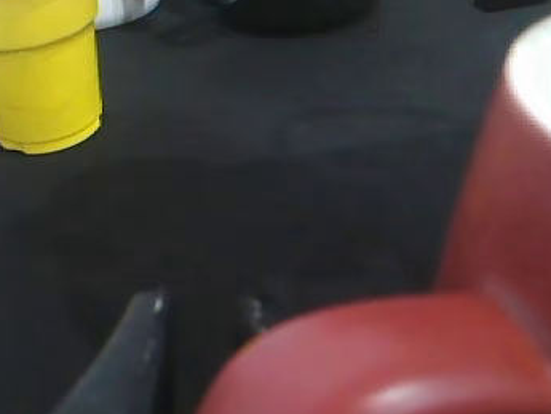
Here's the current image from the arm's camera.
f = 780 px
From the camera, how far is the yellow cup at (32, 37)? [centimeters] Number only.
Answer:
29.0
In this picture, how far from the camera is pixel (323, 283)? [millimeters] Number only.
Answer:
249
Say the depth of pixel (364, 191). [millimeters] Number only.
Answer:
287
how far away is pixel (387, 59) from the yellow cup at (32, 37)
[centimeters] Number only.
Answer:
16.7
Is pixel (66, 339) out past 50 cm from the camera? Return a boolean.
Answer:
False
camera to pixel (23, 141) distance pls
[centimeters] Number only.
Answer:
31.8
